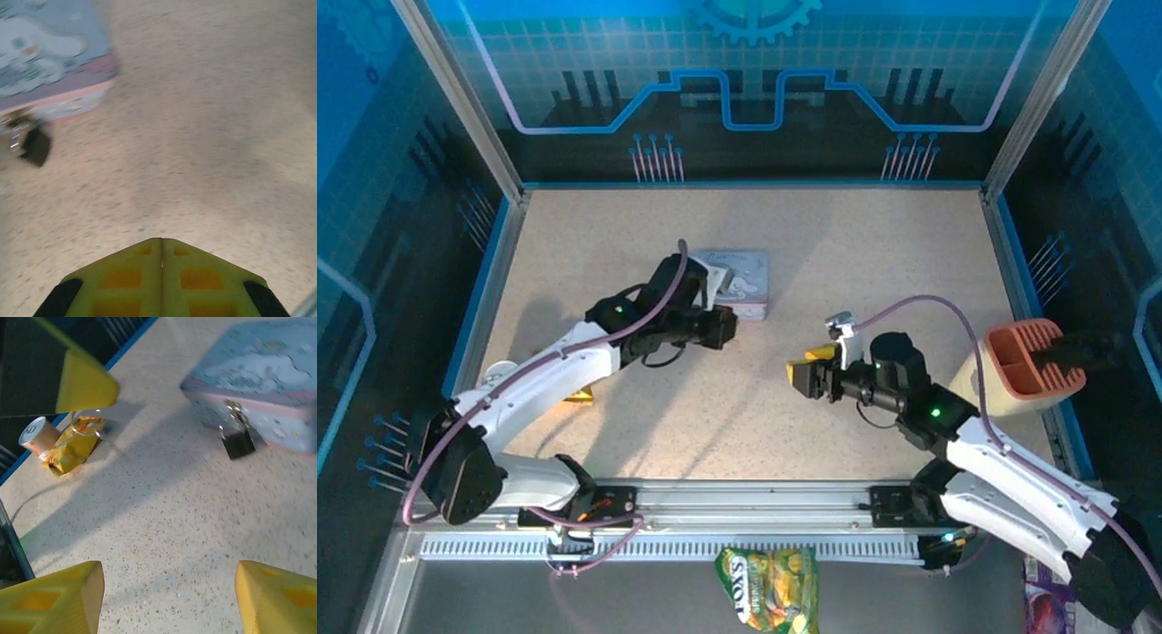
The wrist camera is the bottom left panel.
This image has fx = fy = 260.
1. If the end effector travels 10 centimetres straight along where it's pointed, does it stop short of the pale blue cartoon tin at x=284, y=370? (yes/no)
Yes
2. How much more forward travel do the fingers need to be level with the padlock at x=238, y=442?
8.7 inches
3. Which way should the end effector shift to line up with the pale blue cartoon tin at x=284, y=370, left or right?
Right
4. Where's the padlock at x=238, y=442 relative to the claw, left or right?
Right
